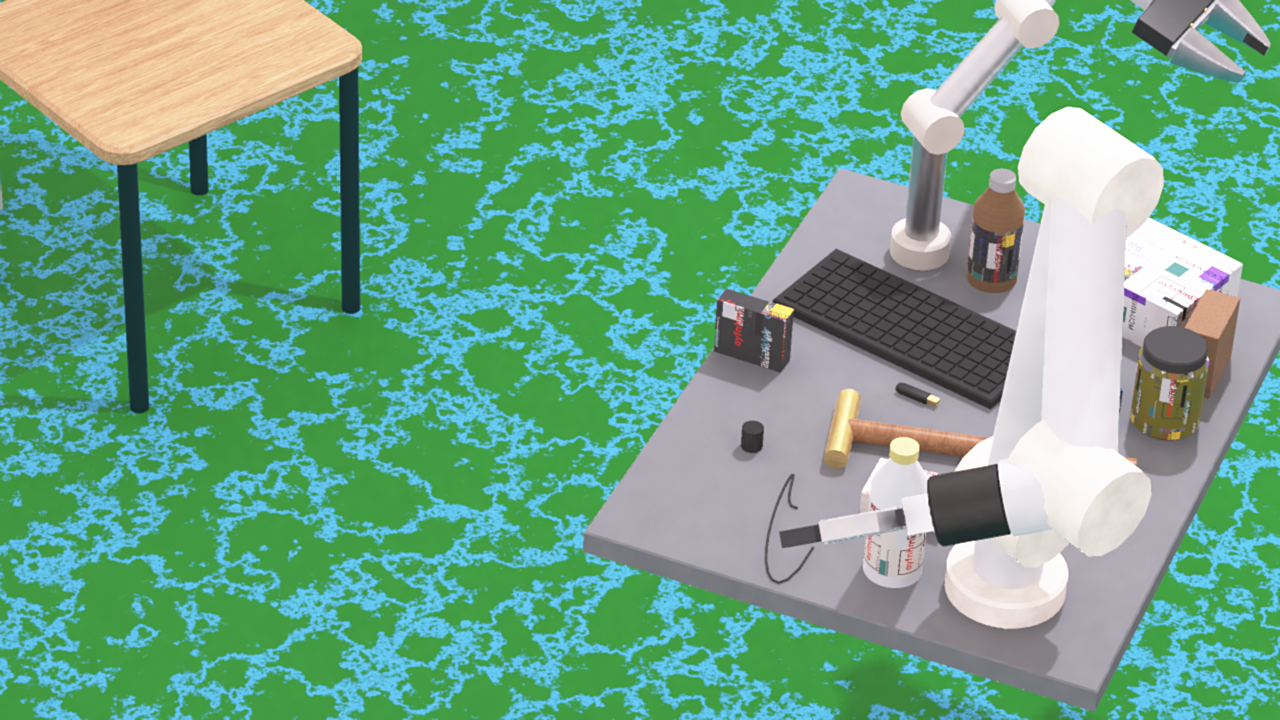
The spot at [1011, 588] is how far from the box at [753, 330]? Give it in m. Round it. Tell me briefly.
About 0.5 m.
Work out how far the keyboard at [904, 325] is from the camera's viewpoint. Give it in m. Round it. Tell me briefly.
Depth: 4.6 m.
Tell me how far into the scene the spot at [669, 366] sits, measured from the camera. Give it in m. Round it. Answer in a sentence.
That's 5.8 m.
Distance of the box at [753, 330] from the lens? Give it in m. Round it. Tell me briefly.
4.5 m, roughly.
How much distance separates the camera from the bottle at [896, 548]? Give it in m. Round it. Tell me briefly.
Around 4.2 m.
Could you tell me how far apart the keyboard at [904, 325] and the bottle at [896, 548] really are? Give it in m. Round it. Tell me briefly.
approx 0.4 m
